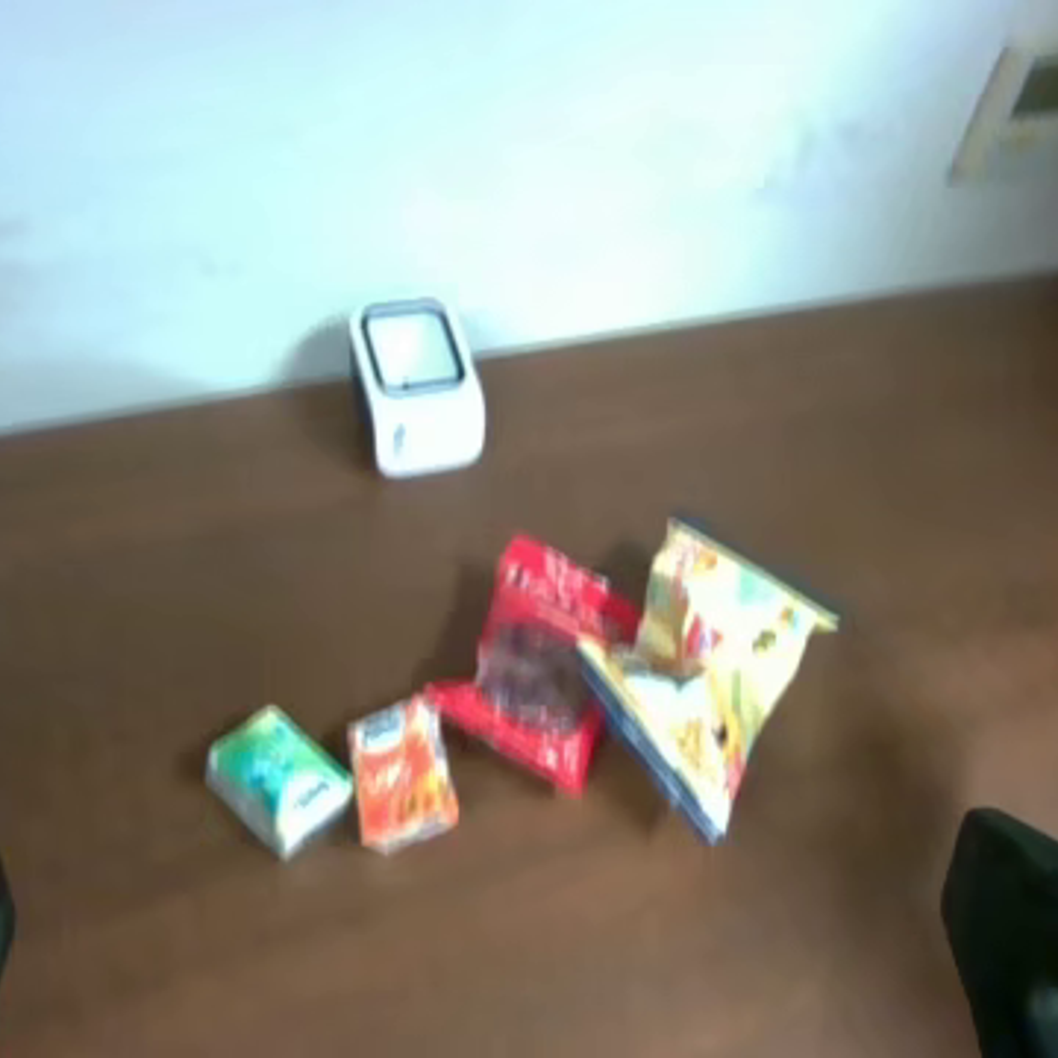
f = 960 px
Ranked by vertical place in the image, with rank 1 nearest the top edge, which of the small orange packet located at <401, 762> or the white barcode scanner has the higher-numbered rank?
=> the small orange packet
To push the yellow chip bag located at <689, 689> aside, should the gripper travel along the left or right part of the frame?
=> right
